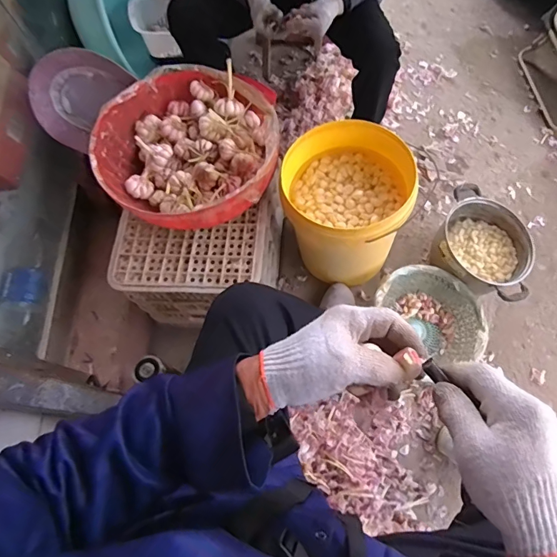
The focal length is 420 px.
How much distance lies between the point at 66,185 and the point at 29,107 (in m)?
0.250

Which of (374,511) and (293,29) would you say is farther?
(293,29)

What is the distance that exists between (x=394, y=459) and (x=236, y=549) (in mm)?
900

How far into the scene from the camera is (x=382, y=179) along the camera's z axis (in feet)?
3.739

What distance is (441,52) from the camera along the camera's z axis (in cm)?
203.8

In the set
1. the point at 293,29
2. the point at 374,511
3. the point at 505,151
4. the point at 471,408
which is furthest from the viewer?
the point at 505,151

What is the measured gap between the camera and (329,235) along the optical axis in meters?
0.996

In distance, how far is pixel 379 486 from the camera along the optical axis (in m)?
1.103

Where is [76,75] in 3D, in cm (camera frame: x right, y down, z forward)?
(-56.9, -58.6, 128.6)

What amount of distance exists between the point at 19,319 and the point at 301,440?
851mm

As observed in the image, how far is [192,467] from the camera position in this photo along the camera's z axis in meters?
0.375

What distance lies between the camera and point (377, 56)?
1.177m

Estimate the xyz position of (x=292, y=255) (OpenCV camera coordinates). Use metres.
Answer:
(0.058, -0.076, 1.412)

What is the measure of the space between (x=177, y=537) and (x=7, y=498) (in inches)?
4.97

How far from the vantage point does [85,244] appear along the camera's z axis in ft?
4.547

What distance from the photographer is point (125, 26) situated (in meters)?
1.695

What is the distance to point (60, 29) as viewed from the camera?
1605 millimetres

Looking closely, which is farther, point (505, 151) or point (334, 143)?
point (505, 151)

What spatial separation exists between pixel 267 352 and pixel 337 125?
83.5 centimetres

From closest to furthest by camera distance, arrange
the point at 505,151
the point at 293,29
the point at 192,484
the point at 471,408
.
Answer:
1. the point at 471,408
2. the point at 192,484
3. the point at 293,29
4. the point at 505,151

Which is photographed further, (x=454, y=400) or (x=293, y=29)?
(x=293, y=29)

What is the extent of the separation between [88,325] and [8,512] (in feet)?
3.432

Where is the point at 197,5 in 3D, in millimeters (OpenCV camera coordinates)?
(-245, -870, 1371)
